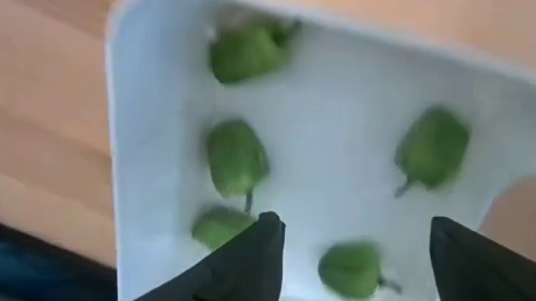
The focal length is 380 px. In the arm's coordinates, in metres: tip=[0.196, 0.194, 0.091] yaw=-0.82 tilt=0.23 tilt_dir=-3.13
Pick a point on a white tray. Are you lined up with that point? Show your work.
White tray: at (332, 110)
Spot straight below the gripper: (377, 103)
Error right in the picture ≈ -0.022 m
Error up in the picture ≈ -0.005 m
Picture right, in the arm's axes = (cos(yaw), sin(yaw)) = (cos(-0.82), sin(-0.82)) = (0.682, -0.731)
Picture up, in the arm's axes = (-sin(yaw), cos(yaw)) = (0.731, 0.682)
Move = error right × picture right + error up × picture up = -0.022 × (0.682, -0.731) + (-0.005) × (0.731, 0.682) = (-0.019, 0.013) m
Goal = tip + move = (0.196, 0.194) + (-0.019, 0.013) = (0.177, 0.207) m
Length of the move = √((-0.019)² + 0.013²) = 0.023 m
Lined up (within 0.02 m)? 0.023 ≥ 0.02, so no
